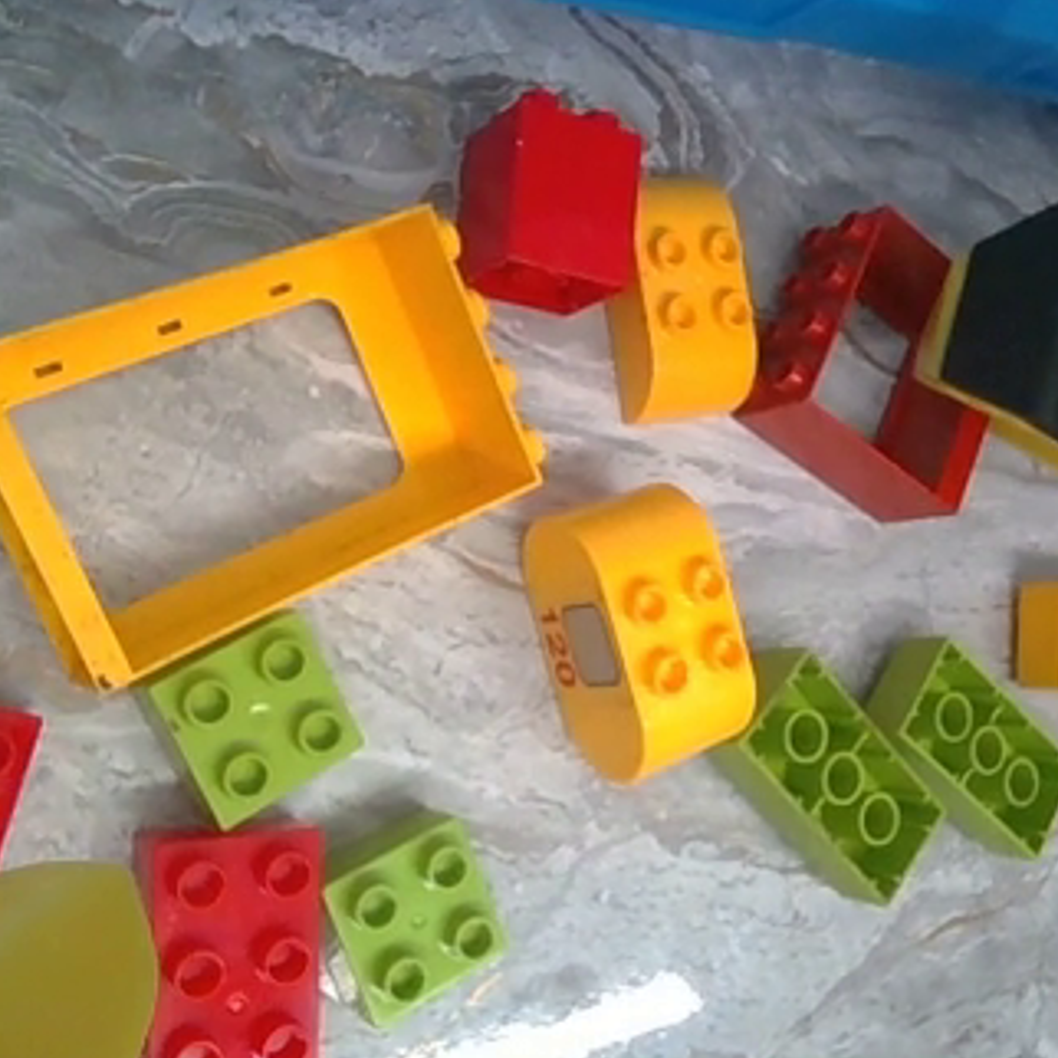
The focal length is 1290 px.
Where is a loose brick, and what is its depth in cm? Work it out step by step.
Position in the image: (642, 635)
Edge pixels: (605, 501), (679, 764)
Span in the image = √((679 - 605)² + (764 - 501)²) = 273 px
Physical span ≈ 6.1 cm
Distance = focal length × physical span / span in the image = 1290 × 6.1 / 273 = 28.8 cm
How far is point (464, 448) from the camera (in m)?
0.29
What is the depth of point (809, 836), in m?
0.32
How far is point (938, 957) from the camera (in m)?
0.36
